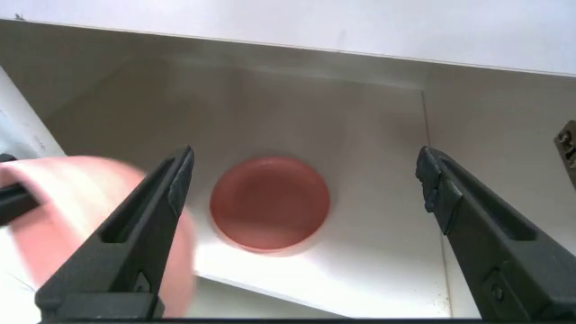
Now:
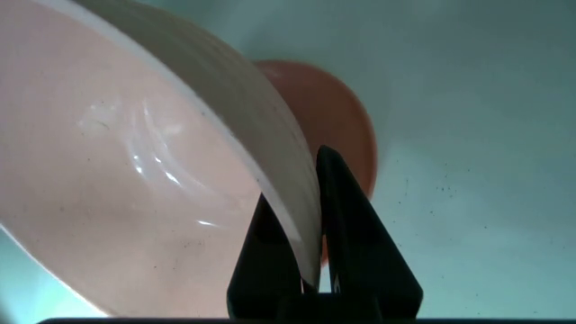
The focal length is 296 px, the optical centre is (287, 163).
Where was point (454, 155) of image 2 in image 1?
[362, 217]
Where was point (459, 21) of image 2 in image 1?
[377, 167]
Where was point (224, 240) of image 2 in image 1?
[268, 225]
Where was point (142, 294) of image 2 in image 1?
[230, 237]
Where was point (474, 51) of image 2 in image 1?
[379, 181]
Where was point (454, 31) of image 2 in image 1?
[374, 171]
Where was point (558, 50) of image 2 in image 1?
[406, 189]
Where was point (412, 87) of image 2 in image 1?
[353, 188]
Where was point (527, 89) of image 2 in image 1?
[392, 199]
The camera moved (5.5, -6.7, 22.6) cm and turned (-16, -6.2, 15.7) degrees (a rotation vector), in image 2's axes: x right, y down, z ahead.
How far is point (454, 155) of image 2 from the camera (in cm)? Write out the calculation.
Same point in image 1: (362, 217)
Lens distortion: small
Without the rotation = (362, 217) rotated by (16, 6.2, -15.7) degrees = (398, 107)
Disparity in x = 398 − 454 = -56 px
Pixels from centre = 398 − 287 = 111 px
Depth = (focal length × move right − pixels from centre × move ahead) ÷ disparity = (296 × 5.5 − 111 × 22.6) ÷ (-56) = (1628 − 2508.6) ÷ (-56) = -880.6 ÷ (-56) = 15.7 cm
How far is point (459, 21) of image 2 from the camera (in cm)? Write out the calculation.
Same point in image 1: (377, 167)
Lens distortion: small
Without the rotation = (377, 167) rotated by (16, 6.2, -15.7) degrees = (404, 50)
Disparity in x = 404 − 459 = -55 px
Pixels from centre = 404 − 287 = 117 px
Depth = (focal length × move right − pixels from centre × move ahead) ÷ disparity = (296 × 5.5 − 117 × 22.6) ÷ (-55) = (1628 − 2644.2) ÷ (-55) = -1016.2 ÷ (-55) = 18.5 cm
